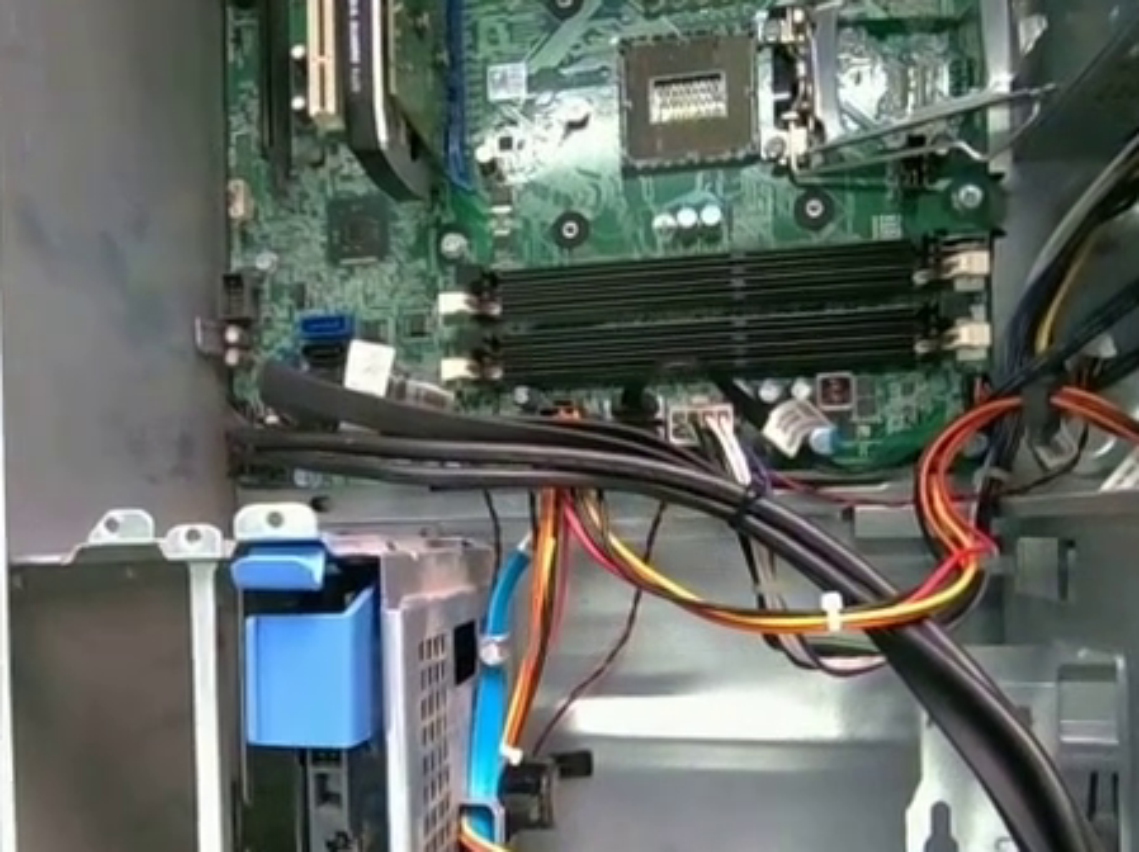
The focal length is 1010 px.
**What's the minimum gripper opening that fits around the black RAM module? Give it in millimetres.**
35 millimetres

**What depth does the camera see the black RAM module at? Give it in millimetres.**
301 millimetres

